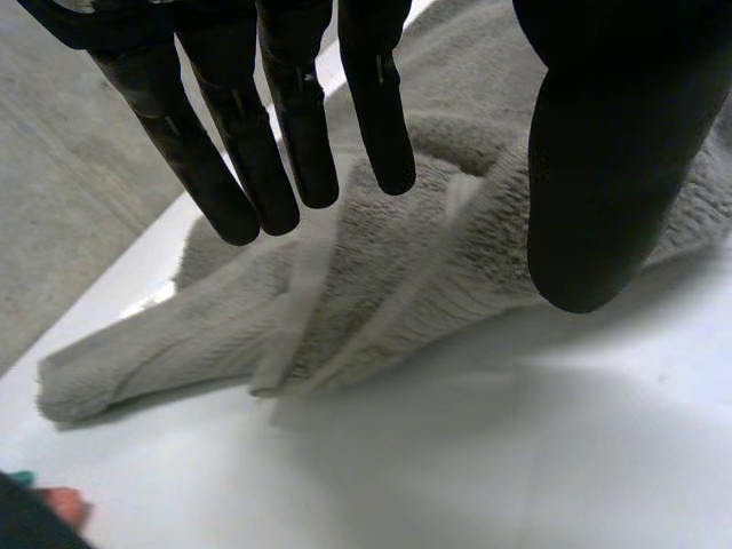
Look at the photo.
true distance the point at (153, 397) to the point at (60, 410) (meters) = 0.068
camera-to-point at (71, 333) distance (meters) = 0.458
3D dist the point at (10, 320) to the point at (389, 389) (meters) = 0.487
farther from viewpoint the point at (10, 320) vs the point at (153, 397) = point at (10, 320)
